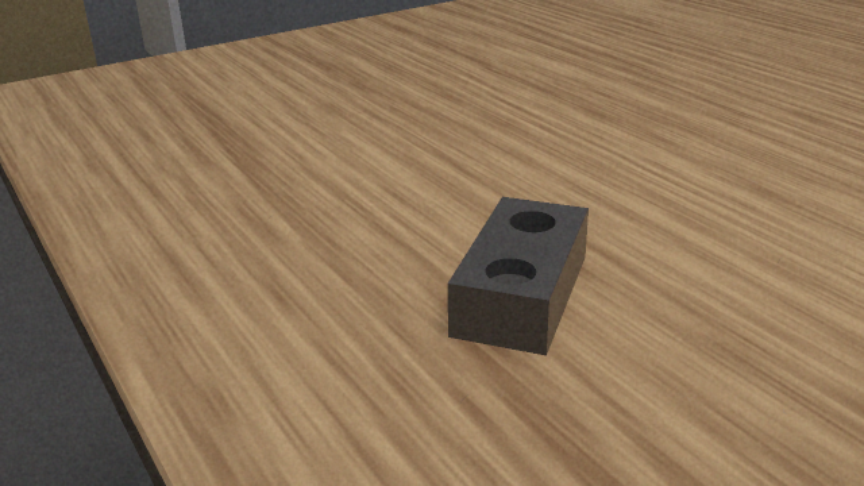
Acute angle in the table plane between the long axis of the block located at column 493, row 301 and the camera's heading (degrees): 20
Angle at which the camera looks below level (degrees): 29
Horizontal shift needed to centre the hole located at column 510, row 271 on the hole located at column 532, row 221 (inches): 2.1
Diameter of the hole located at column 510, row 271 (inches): 1.0
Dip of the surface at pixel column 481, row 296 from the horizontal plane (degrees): 89
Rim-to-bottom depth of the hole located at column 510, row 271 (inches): 0.4
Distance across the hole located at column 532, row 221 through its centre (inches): 1.0
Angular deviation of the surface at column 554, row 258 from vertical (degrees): 90
